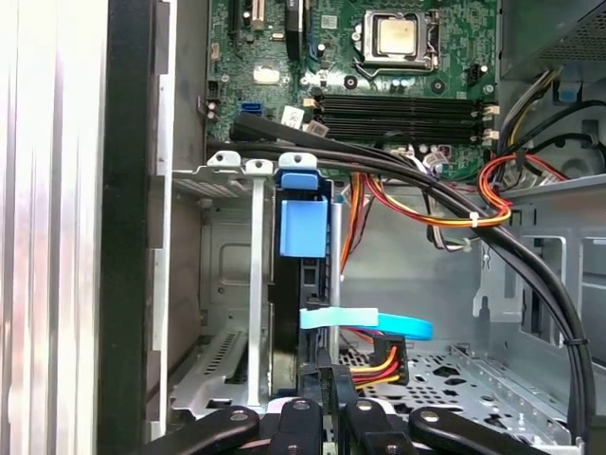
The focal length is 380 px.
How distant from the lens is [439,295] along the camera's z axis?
13.13 inches

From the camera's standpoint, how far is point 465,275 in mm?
335

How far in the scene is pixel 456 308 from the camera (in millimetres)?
334

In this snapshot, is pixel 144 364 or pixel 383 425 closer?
pixel 383 425

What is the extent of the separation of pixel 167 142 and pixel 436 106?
0.237 metres

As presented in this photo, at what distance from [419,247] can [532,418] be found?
15.7 centimetres

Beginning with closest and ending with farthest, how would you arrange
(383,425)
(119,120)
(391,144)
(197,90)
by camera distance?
1. (383,425)
2. (119,120)
3. (197,90)
4. (391,144)

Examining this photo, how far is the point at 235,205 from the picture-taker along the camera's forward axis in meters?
0.326

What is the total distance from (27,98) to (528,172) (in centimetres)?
43.5

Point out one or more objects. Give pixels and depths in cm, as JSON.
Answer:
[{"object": "disk", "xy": [305, 285], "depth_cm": 17.9}, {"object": "metal drive cage", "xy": [232, 285], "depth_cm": 32.6}]

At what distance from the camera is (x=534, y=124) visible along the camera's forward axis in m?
0.325

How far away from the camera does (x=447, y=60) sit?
1.044 ft

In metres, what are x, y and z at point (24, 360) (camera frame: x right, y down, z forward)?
(-0.247, 0.113, 0.327)

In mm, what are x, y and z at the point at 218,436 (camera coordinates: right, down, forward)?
(-21, 51, 93)

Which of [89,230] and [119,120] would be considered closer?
[119,120]

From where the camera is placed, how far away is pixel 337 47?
1.035ft

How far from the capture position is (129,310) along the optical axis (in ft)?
0.510

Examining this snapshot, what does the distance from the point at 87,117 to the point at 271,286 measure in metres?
0.263
